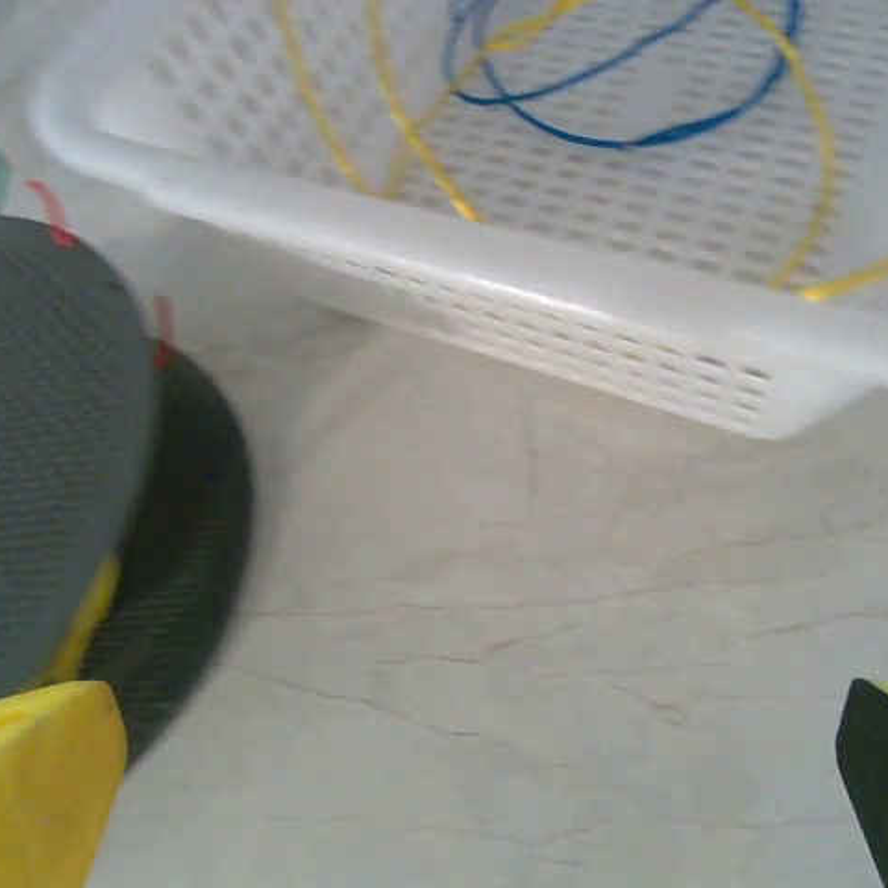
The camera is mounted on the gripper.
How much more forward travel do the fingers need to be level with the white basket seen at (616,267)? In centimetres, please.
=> 7.1 centimetres
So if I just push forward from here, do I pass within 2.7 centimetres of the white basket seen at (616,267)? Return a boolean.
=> False
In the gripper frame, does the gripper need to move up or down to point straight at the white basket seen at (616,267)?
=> Up
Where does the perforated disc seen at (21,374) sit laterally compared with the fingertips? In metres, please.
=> Left by 0.130 metres
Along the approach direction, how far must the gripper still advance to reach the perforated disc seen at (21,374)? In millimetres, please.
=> 125 millimetres
